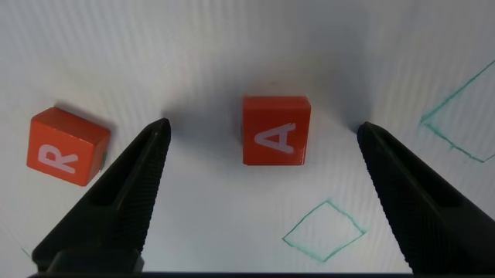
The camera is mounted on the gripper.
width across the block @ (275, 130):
0.028 m
